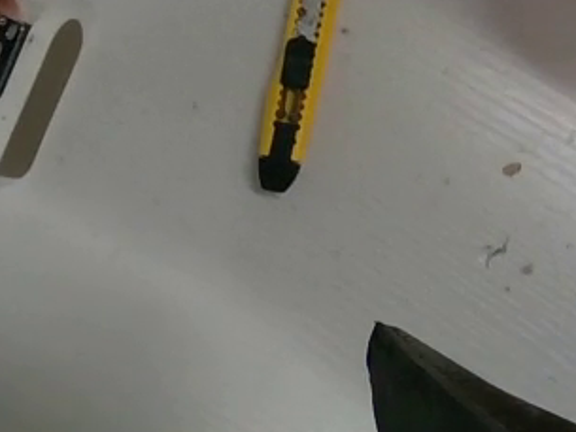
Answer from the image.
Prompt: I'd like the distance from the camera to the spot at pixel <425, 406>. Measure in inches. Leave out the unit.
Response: 4.5

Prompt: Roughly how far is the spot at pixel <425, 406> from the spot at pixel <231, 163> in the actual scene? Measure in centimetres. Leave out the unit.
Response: 15.3

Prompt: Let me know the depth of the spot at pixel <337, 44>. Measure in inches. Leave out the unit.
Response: 10.0

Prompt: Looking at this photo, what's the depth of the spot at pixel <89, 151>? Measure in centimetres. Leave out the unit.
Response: 25.8

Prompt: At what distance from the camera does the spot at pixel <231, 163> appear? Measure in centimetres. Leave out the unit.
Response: 25.6

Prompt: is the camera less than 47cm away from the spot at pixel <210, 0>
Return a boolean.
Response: true

